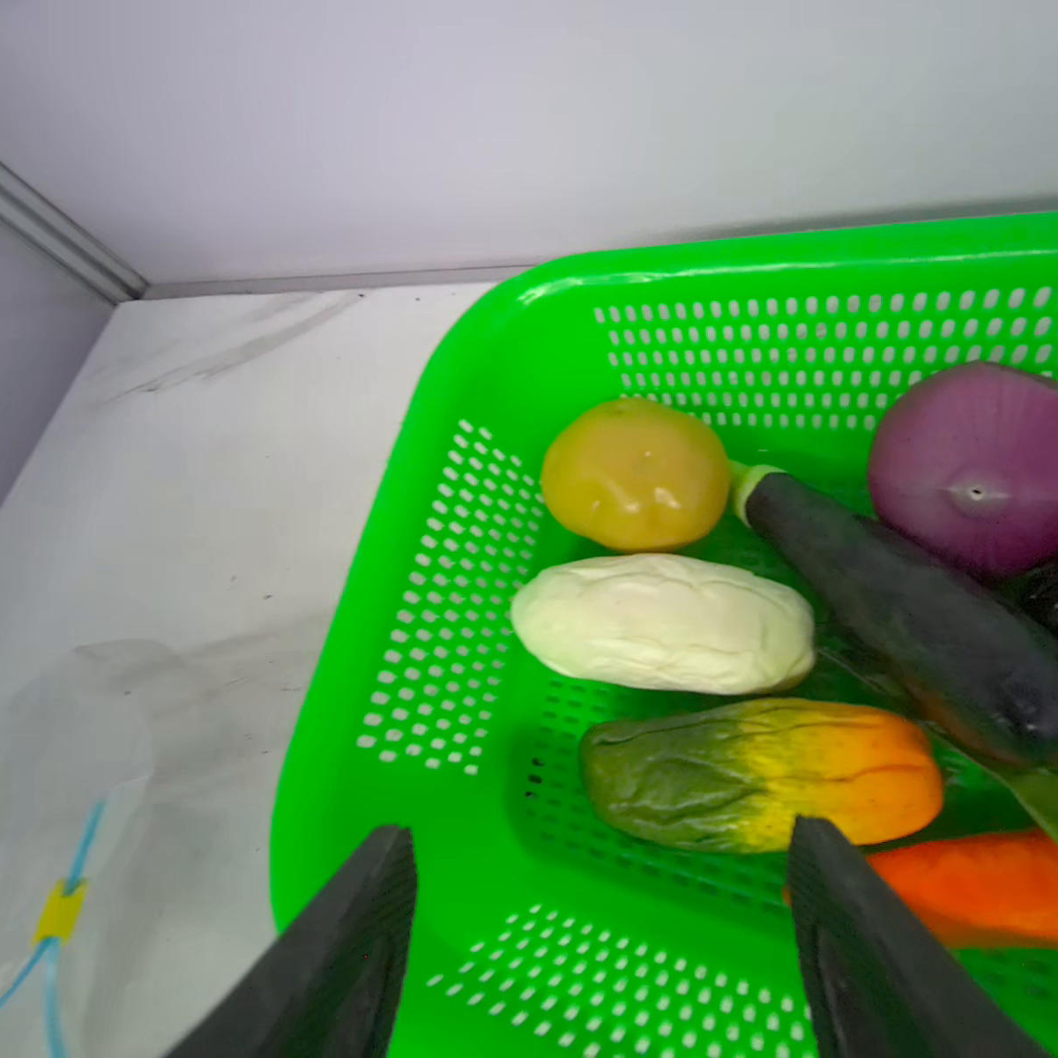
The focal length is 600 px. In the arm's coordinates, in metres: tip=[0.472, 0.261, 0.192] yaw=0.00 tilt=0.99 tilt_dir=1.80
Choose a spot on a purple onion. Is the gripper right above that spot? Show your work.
Purple onion: at (988, 460)
Going straight down, the gripper lands at: (711, 849)
Offset right in the picture ≈ 0.108 m
Offset up in the picture ≈ 0.108 m
Picture right, in the arm's axes = (cos(yaw), sin(yaw)) = (cos(0.00), sin(0.00)) = (1.000, 0.000)
Picture up, in the arm's axes = (-sin(yaw), cos(yaw)) = (0.000, 1.000)
Move = offset right * picture right + offset up * picture up = 0.108 * (1.000, 0.000) + 0.108 * (0.000, 1.000) = (0.108, 0.108) m
Target = tip + move = (0.472, 0.261) + (0.108, 0.108) = (0.580, 0.369) m
Distance to move = sqrt(0.108^2 + 0.108^2) = 0.153 m
Lined up (within 0.02 m)? 0.153 >= 0.02, so no
